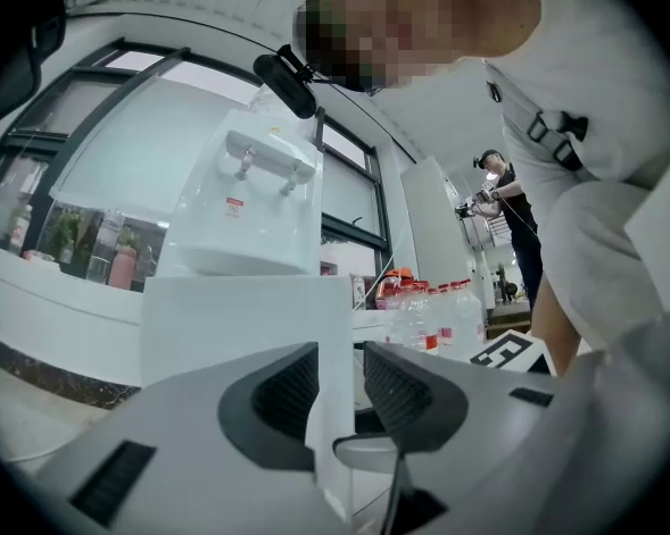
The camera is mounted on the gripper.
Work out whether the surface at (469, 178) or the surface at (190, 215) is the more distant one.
the surface at (469, 178)
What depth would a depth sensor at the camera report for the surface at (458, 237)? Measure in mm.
approximately 1182 millimetres
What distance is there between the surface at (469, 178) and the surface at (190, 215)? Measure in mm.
approximately 3802 millimetres
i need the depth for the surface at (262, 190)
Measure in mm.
approximately 358 millimetres
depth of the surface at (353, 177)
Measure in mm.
approximately 1710 millimetres
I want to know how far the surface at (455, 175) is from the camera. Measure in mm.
approximately 2698 millimetres
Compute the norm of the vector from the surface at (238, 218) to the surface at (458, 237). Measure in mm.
approximately 1478 millimetres
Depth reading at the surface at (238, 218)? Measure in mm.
approximately 311 millimetres
